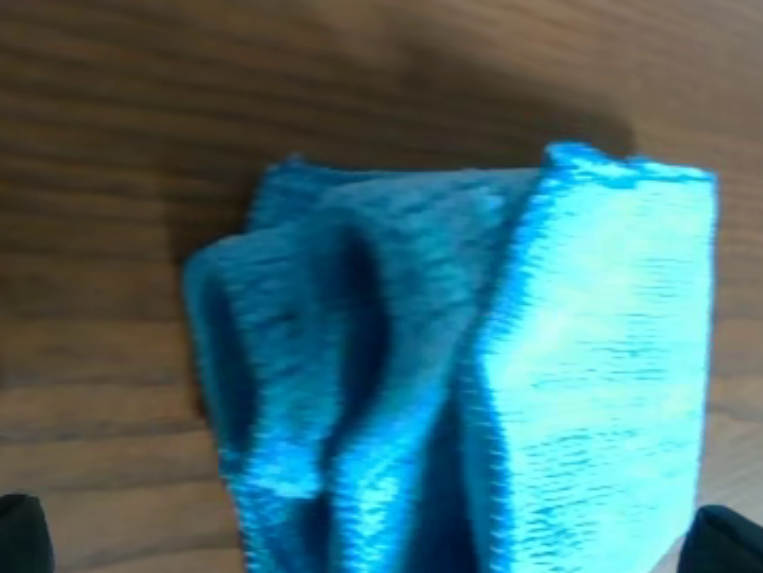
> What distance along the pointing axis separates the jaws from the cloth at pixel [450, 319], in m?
0.032 m
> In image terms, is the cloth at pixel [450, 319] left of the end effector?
No
